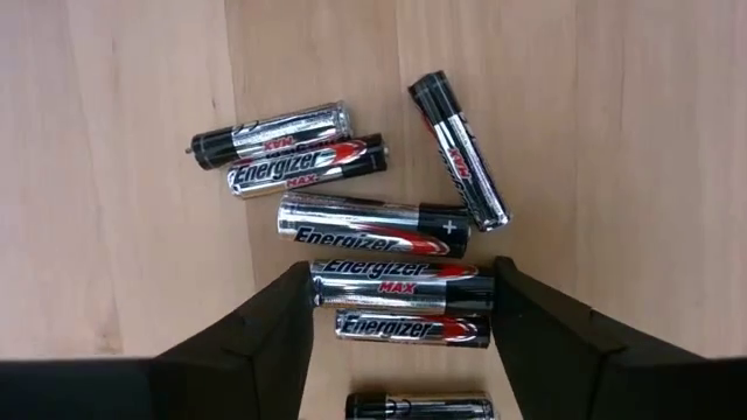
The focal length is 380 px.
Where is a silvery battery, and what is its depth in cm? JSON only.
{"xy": [437, 330], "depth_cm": 9.1}
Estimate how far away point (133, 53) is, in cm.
9.2
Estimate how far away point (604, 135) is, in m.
0.09
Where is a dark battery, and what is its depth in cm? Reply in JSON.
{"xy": [356, 223], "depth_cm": 8.7}
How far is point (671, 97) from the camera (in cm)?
8.3
